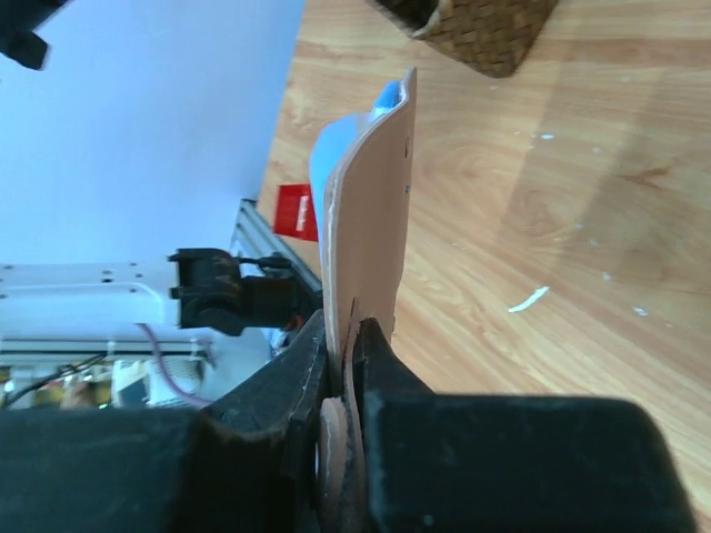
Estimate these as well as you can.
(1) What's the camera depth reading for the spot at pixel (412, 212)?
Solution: about 16.5 inches
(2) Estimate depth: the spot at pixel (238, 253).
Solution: about 32.9 inches
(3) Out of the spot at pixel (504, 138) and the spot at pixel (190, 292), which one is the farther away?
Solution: the spot at pixel (190, 292)
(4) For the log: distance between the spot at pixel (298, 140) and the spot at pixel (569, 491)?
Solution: about 26.1 inches
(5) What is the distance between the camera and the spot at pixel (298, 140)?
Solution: about 25.9 inches
